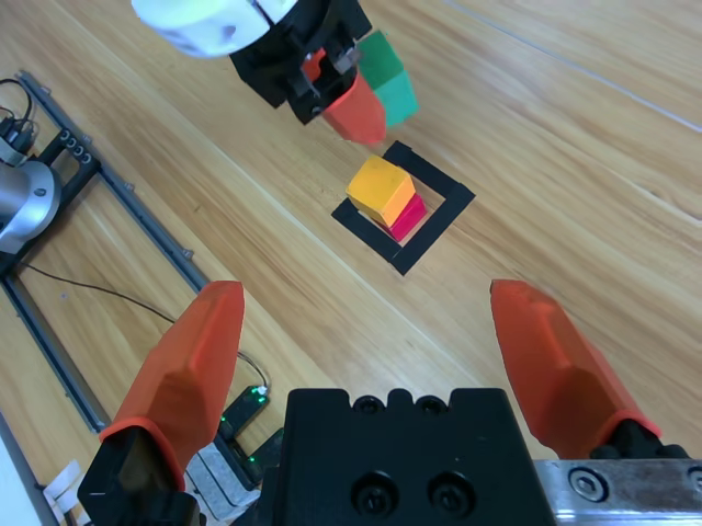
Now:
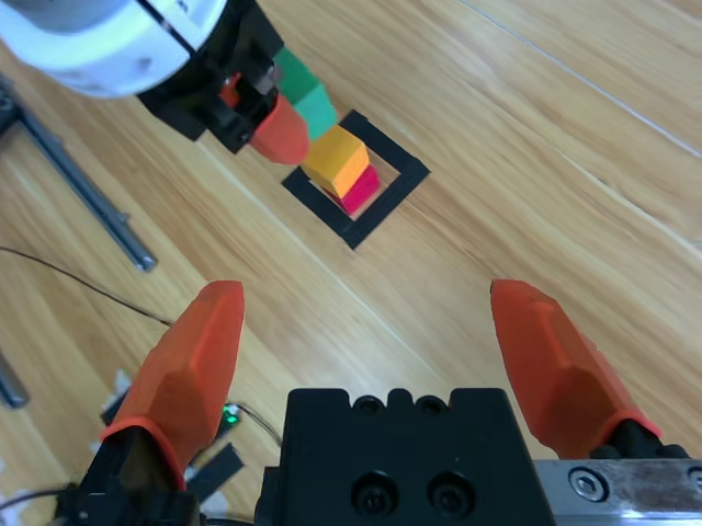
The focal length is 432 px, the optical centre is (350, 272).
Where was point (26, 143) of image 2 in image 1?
[105, 192]
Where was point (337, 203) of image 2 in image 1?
[385, 231]
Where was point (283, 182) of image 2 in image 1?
[333, 213]
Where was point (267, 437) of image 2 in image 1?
hidden
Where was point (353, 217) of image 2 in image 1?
[402, 243]
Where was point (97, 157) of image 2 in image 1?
[163, 200]
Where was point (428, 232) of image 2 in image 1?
[476, 255]
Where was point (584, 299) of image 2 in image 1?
[643, 316]
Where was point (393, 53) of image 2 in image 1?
[432, 84]
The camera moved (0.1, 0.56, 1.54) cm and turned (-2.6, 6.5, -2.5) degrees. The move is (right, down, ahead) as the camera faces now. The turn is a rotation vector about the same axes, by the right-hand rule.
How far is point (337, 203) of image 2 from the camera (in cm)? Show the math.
In image 1: (385, 231)
Lens distortion: small
With the camera's turn undone = (385, 231) rotated by (2.6, -6.5, 2.5) degrees = (338, 212)
Shift in y = 212 - 203 = 9 px, too small to triangulate
Estimated depth ≈ 39.9 cm
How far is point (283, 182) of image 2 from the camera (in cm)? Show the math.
In image 1: (333, 213)
Lens distortion: small
With the camera's turn undone = (333, 213) rotated by (2.6, -6.5, 2.5) degrees = (286, 190)
Shift in y = 190 - 182 = 8 px, too small to triangulate
Estimated depth ≈ 42.2 cm
